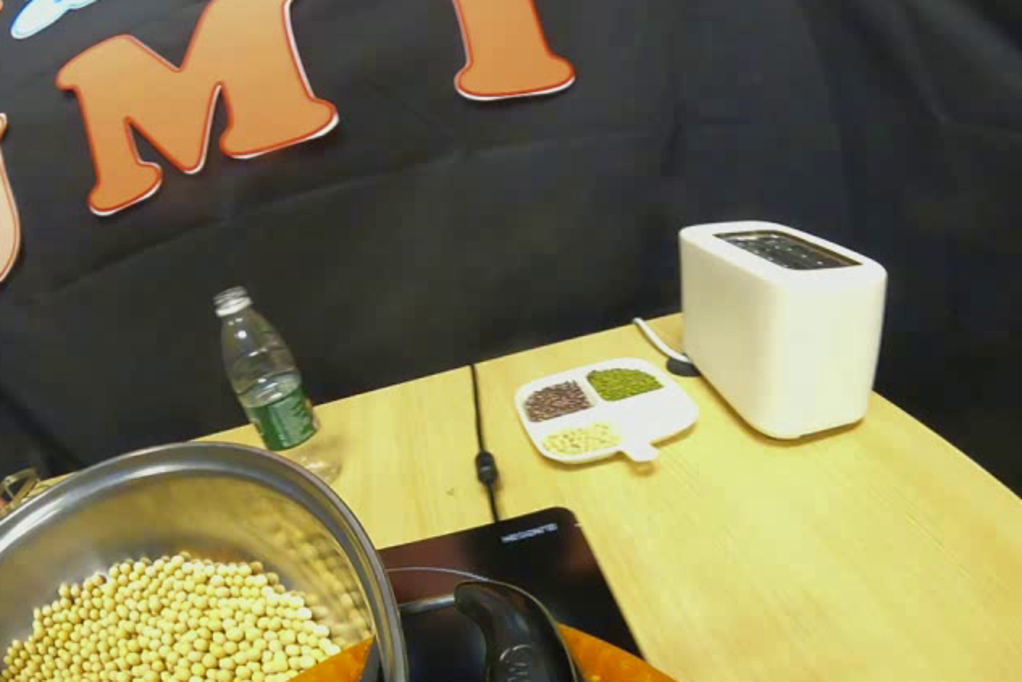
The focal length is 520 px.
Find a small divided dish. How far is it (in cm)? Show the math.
Position in the image: (572, 414)
Edges: (517, 412), (695, 408)
Span in the image = √((695 − 517)² + (412 − 408)²) = 178 px
True span ≈ 17.3 cm
Distance from the camera = focal length × true span / span in the image = 520 × 17.3 / 178 = 50.5 cm
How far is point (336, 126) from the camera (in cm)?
56.3
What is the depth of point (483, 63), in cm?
53.5
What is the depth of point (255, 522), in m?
0.197
